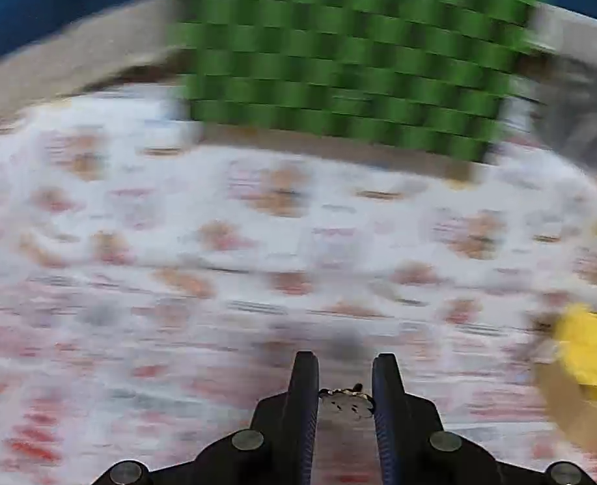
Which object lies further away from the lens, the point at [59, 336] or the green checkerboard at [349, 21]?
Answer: The point at [59, 336].
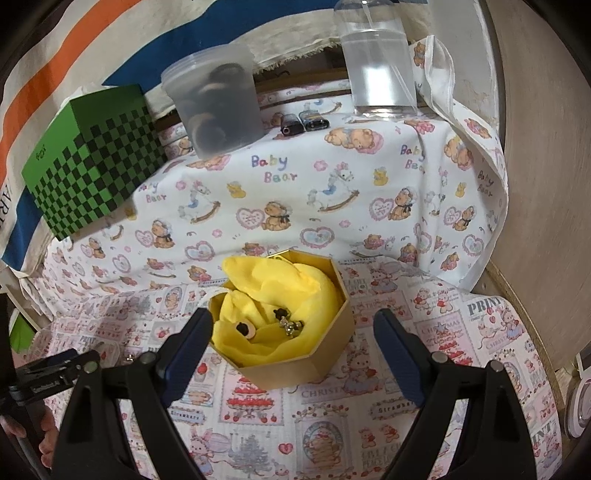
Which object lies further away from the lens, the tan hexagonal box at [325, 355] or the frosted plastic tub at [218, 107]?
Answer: The frosted plastic tub.
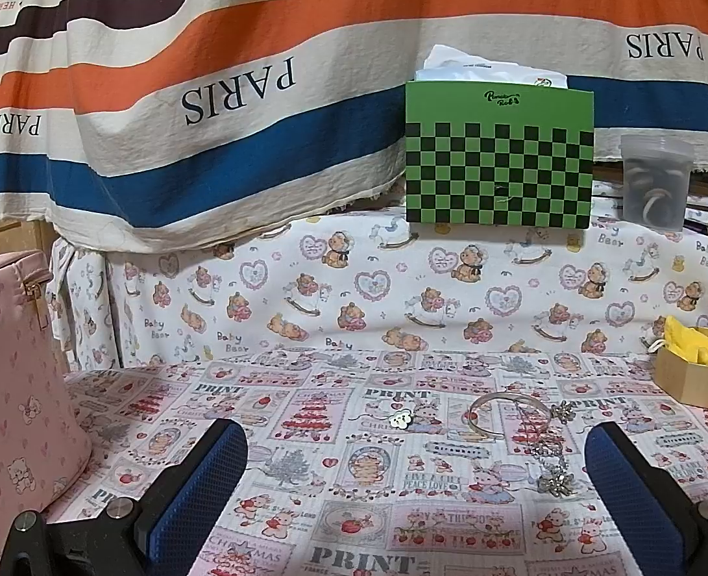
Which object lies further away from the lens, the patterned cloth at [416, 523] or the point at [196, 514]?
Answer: The patterned cloth at [416, 523].
